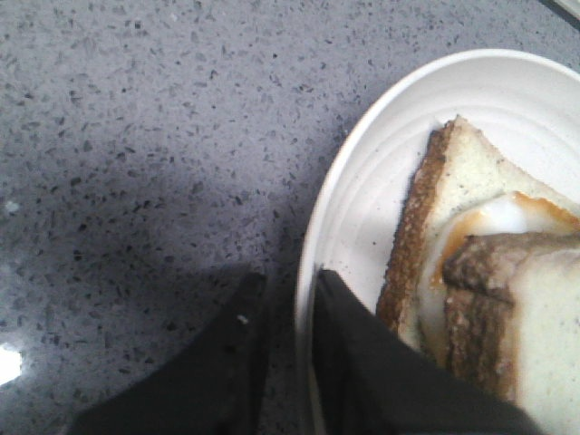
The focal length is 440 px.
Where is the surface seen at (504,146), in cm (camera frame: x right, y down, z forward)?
(8.5, -2.0, 17.9)

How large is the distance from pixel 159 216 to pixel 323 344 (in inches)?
2.31

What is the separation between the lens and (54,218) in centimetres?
11.5

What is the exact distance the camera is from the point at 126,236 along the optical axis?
0.121 m

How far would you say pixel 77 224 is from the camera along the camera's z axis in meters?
0.117

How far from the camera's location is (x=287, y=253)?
14.0 centimetres

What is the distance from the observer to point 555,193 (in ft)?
0.537

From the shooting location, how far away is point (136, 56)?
0.131 m

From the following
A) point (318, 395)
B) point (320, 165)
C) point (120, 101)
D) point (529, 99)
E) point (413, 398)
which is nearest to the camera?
point (413, 398)

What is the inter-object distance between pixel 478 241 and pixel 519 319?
1.8cm

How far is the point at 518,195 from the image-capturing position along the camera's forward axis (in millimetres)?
150

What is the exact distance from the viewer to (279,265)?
0.138 metres

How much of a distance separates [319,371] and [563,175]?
0.146 metres

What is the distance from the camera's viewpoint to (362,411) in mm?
67

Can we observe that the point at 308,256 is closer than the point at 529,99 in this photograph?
Yes

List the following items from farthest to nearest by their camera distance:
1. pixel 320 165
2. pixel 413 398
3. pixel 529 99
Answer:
pixel 529 99, pixel 320 165, pixel 413 398

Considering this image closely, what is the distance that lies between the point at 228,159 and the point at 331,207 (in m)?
0.036

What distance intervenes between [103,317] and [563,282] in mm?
111

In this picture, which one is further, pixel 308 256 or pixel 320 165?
pixel 320 165

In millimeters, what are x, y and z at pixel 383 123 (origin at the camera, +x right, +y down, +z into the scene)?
(30, -24, 144)

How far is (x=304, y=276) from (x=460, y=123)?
8.4 cm

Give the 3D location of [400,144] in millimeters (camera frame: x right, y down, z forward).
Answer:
(39, -19, 158)

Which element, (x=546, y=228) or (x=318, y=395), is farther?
(x=546, y=228)
